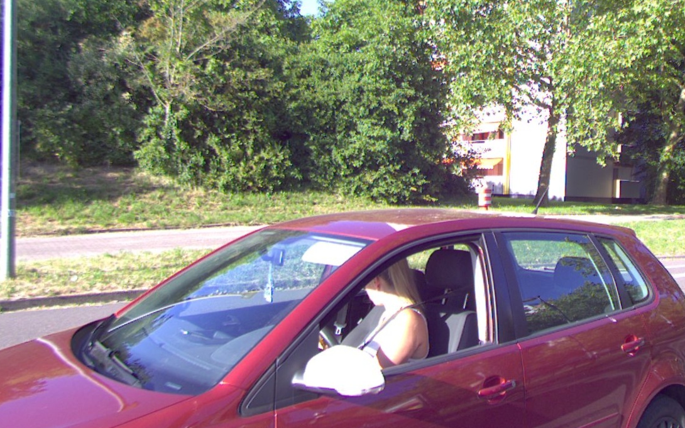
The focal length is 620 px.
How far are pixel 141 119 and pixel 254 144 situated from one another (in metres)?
3.47

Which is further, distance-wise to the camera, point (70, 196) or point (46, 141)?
point (46, 141)

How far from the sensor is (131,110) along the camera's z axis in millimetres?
20713

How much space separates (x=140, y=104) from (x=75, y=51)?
331 cm

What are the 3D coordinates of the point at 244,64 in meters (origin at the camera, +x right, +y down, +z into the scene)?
(-3.48, -5.25, 23.35)

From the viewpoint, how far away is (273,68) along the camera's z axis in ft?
76.1

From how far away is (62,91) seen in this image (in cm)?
2025

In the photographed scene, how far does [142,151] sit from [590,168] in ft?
115

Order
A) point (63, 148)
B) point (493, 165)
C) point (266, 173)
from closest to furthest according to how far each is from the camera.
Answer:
point (63, 148) < point (266, 173) < point (493, 165)

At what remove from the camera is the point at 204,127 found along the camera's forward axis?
68.6ft

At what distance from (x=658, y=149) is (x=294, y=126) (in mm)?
27288

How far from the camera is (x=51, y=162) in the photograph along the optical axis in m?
19.8

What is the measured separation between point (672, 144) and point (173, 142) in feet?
88.6

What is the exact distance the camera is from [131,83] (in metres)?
20.6

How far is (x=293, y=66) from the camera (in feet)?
75.5

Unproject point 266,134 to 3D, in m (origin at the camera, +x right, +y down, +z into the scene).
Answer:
(-2.47, -2.57, 21.39)

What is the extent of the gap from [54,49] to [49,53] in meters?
0.54

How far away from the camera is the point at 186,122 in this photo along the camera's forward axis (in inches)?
825

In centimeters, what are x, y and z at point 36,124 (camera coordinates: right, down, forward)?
(-886, -255, 1973)

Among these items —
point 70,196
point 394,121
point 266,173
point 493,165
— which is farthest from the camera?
point 493,165

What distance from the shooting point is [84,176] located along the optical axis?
19.3 meters

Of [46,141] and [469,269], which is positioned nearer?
[469,269]

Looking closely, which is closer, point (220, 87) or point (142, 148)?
point (142, 148)
